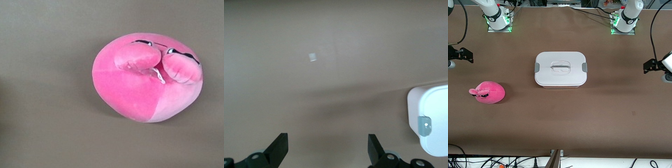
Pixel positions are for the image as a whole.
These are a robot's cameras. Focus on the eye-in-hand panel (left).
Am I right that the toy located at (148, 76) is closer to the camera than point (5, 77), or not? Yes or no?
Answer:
Yes
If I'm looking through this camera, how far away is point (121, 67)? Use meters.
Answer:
Around 0.357 m
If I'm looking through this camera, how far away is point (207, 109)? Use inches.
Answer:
Around 20.4 in
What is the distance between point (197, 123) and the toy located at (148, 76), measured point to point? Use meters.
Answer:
Around 0.212 m
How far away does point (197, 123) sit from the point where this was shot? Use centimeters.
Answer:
Around 52.3 cm
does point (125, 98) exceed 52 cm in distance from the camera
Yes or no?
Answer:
No
